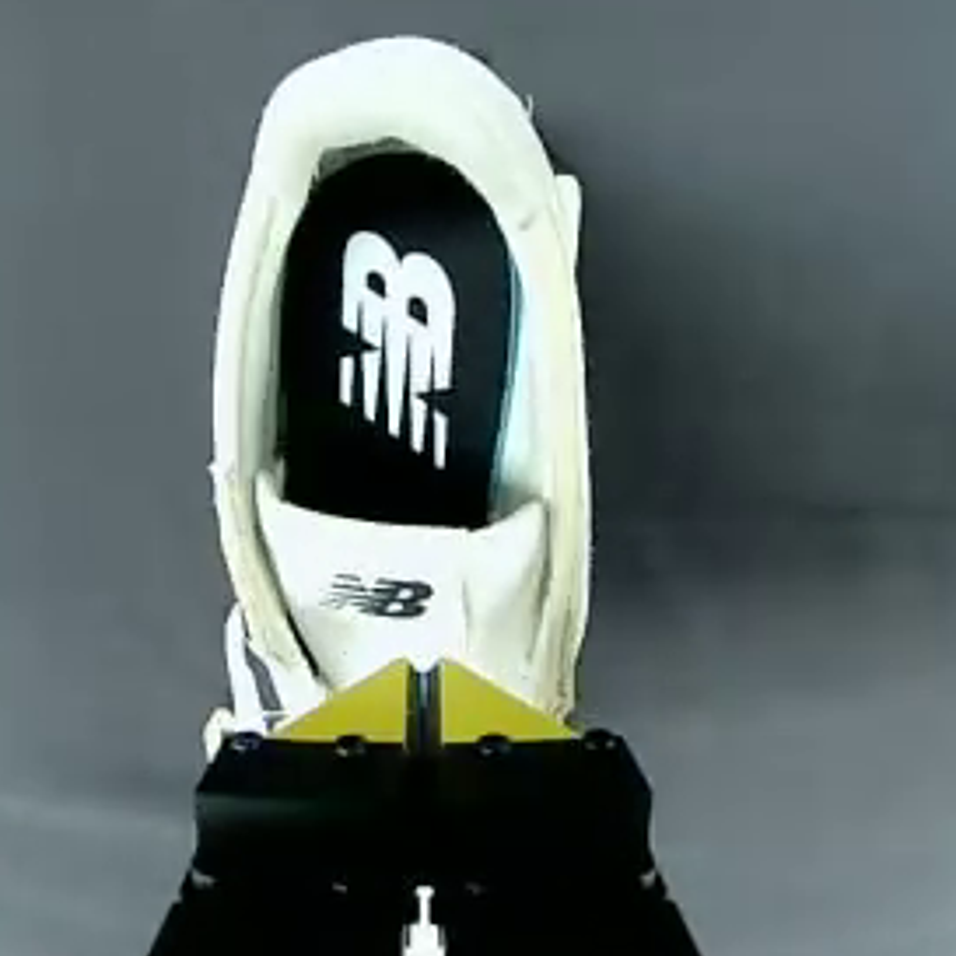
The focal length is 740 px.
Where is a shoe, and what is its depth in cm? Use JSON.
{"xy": [400, 474], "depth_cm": 19.5}
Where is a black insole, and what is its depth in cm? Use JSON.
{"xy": [400, 274], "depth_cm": 18.5}
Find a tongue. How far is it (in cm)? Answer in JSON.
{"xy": [379, 597], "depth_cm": 13.0}
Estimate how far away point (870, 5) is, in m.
0.203
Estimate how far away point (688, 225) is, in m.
0.218
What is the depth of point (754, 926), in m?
0.262
